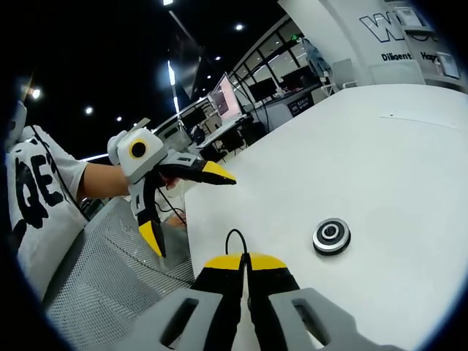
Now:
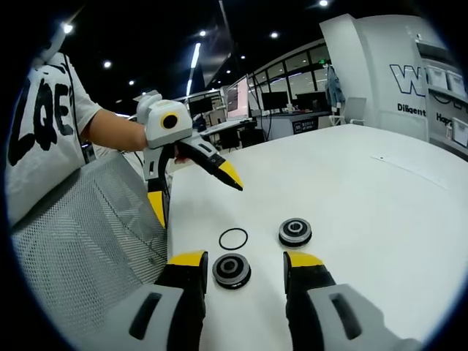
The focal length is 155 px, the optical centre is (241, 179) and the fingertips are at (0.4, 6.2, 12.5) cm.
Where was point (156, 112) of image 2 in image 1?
[122, 146]
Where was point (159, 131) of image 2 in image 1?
[134, 164]
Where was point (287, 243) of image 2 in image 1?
[324, 253]
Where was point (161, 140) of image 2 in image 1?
[139, 172]
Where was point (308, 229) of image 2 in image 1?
[346, 231]
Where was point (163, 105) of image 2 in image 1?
[127, 138]
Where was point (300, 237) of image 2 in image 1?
[338, 243]
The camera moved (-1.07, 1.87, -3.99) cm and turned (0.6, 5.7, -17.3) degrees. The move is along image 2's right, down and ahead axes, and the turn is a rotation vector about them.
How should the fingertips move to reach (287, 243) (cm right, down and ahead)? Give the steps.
In image 1: (324, 253)
Lens distortion: too large to triangulate
Estimated depth: about 17.7 cm
Right of the camera: about 5.7 cm
Down from the camera: about 7.9 cm
From the fingertips = (right, down, depth) - fingertips = (5.7, 7.9, 17.7) - (0.4, 6.2, 12.5) = (5.3, 1.7, 5.2) cm
Is that point where the fingertips would close? no
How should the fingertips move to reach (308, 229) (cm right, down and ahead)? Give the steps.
In image 1: (346, 231)
Lens distortion: too large to triangulate
Estimated depth: about 17.6 cm
Right of the camera: about 8.6 cm
Down from the camera: about 6.4 cm
From the fingertips = (right, down, depth) - fingertips = (8.6, 6.4, 17.6) - (0.4, 6.2, 12.5) = (8.2, 0.2, 5.1) cm
Is that point where the fingertips would close? no
